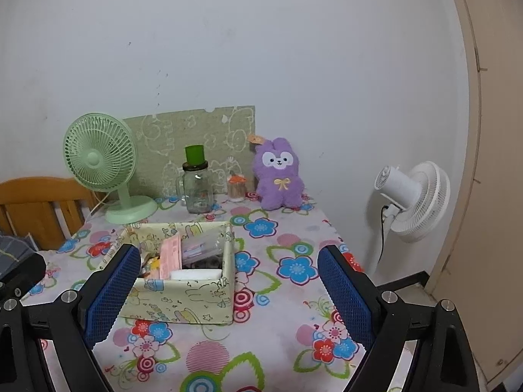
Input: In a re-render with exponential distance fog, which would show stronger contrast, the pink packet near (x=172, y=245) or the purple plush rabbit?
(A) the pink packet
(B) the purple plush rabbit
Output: A
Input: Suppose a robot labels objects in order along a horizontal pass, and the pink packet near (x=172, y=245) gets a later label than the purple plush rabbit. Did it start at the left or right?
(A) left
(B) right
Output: B
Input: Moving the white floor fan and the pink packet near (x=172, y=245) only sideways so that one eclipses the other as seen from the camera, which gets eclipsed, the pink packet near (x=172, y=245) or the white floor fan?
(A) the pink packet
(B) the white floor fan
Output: B
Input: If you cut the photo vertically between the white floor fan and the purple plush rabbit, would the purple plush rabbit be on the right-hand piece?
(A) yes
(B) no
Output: B
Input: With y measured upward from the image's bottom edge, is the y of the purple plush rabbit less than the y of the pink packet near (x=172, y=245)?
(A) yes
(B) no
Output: B
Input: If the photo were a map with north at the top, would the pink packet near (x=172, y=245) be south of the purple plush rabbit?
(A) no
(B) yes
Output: B
